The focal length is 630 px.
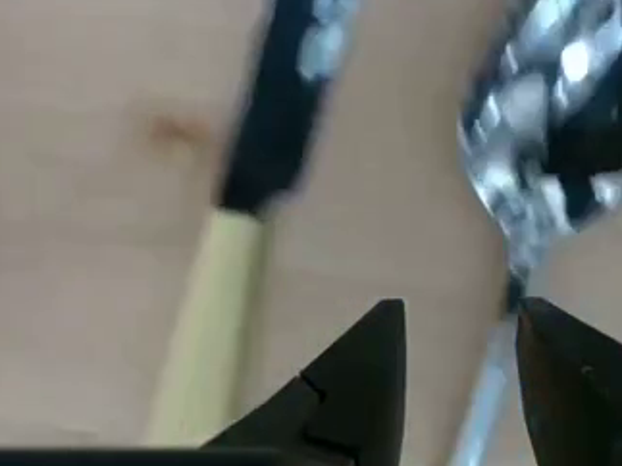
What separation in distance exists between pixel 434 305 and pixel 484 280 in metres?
0.01

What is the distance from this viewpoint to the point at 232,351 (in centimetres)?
15.0

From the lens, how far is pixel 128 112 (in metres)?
0.14

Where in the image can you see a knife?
(284, 77)

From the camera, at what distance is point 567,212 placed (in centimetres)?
12.4

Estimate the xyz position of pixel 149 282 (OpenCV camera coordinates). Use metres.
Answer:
(-0.036, 0.011, 0.149)

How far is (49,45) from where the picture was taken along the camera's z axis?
136 millimetres

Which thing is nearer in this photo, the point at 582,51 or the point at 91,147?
the point at 582,51

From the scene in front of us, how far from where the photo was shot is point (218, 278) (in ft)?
0.48

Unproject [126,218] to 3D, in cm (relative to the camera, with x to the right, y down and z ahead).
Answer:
(-4.0, -0.3, 14.5)

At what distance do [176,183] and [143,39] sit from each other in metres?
0.03

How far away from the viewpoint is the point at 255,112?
135mm

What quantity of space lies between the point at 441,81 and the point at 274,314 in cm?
6.5

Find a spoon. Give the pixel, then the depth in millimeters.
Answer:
(597, 39), 112 millimeters

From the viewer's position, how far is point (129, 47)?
0.13 meters

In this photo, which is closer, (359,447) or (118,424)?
(359,447)

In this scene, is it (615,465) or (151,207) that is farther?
(151,207)

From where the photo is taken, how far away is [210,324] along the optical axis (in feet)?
0.49

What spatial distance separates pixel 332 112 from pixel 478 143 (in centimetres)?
3.2
